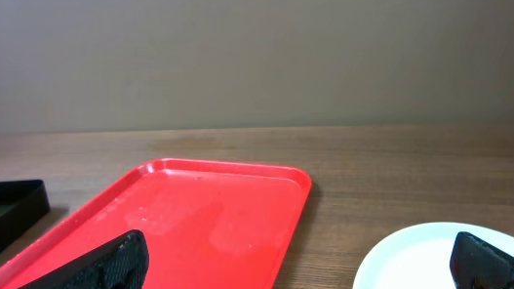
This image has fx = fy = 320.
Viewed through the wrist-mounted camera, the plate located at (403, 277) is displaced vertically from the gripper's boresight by 6.8 inches down.
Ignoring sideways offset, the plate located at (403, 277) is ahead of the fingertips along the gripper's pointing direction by 5.3 inches.
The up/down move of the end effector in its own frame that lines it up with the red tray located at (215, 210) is 7.7 inches down.
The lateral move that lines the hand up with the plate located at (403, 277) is 3.7 inches right.
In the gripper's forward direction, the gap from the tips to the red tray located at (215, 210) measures 10.2 inches.
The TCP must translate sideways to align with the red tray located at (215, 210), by 4.4 inches left.
